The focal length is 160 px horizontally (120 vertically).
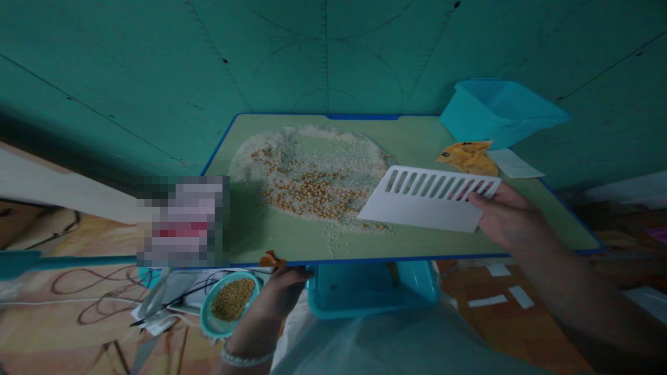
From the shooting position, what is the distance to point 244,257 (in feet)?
0.730

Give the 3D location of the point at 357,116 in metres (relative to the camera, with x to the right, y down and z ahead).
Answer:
(0.044, -0.249, 0.427)

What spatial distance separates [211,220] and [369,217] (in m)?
0.225

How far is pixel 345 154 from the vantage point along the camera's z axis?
0.338 m

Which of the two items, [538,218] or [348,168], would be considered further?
[348,168]

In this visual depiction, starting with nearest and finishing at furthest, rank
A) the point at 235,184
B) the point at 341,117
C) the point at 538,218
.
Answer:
1. the point at 538,218
2. the point at 235,184
3. the point at 341,117

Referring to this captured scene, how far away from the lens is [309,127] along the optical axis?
38.4 centimetres

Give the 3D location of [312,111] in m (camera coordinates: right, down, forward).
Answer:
(-0.071, -0.266, 0.425)

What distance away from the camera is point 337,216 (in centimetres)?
25.2

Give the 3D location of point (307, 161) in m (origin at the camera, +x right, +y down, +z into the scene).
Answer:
(-0.063, -0.070, 0.317)

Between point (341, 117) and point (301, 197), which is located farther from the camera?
point (341, 117)

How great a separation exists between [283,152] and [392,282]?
0.403 metres

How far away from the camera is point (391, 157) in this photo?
33.6 cm

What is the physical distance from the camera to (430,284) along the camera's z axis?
24.7 centimetres

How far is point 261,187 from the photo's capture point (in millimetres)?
280

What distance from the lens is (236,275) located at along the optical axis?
0.693 metres

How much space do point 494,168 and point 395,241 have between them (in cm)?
27.3

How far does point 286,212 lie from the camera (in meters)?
0.256

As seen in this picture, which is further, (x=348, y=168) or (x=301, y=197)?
(x=348, y=168)

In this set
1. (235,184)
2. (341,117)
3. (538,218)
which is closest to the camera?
(538,218)

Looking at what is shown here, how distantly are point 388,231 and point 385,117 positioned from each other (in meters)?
0.380

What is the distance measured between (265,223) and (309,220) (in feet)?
0.222

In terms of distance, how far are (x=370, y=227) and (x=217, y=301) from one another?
0.819 m
